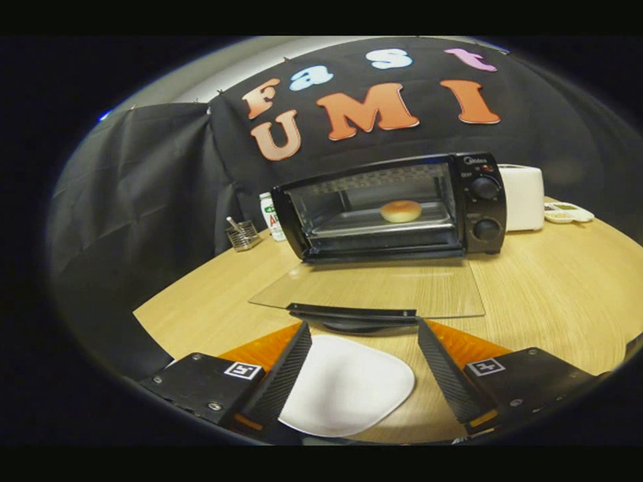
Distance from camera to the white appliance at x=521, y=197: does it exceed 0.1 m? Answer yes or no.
yes

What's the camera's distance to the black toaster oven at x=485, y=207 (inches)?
It's roughly 8.8 in from the lens.

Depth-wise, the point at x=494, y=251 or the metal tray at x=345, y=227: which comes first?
Closer: the point at x=494, y=251

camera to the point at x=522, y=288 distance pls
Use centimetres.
That's 17.7 cm.

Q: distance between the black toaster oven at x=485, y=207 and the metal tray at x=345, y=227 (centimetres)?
I get 23.7 cm.

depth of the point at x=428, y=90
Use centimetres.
Roughly 53.9 cm from the viewpoint.

